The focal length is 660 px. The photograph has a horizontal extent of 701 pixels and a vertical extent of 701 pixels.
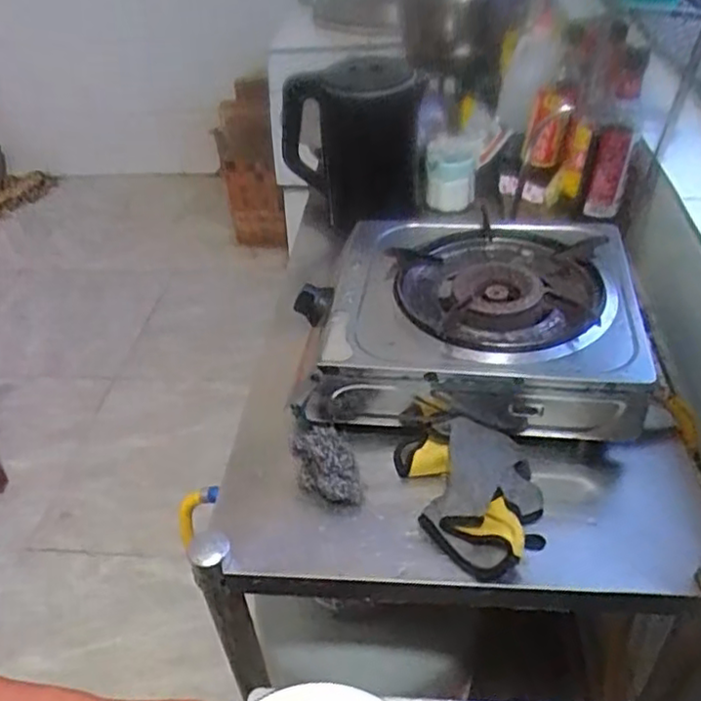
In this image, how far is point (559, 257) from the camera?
0.749m

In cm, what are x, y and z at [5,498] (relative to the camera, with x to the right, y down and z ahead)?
(-83.4, 35.8, 160.8)

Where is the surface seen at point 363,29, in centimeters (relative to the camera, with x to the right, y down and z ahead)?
(4.1, -100.9, 209.1)

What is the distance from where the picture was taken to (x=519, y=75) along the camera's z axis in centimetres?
108.7

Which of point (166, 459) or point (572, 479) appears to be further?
point (166, 459)

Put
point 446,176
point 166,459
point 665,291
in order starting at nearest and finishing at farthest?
point 665,291, point 446,176, point 166,459

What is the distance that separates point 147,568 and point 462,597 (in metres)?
1.072

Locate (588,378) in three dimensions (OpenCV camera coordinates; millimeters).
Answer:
(224, 26, 626)

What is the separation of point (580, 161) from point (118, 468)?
52.54 inches

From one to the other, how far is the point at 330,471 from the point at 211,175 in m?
2.325

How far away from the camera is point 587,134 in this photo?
942mm

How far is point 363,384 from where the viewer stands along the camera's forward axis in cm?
67.6

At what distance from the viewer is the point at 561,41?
100.3 cm

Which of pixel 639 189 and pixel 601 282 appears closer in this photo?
pixel 601 282

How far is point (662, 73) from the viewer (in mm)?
852

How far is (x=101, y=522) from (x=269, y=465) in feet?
3.372

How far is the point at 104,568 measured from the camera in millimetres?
1472

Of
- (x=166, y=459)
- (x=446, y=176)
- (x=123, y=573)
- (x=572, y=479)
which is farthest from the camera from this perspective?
(x=166, y=459)

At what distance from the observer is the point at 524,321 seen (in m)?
0.712

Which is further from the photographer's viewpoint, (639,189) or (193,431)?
(193,431)

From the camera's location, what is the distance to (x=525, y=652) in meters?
0.802

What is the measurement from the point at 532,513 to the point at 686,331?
1.265 ft

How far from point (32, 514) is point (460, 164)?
1.260m
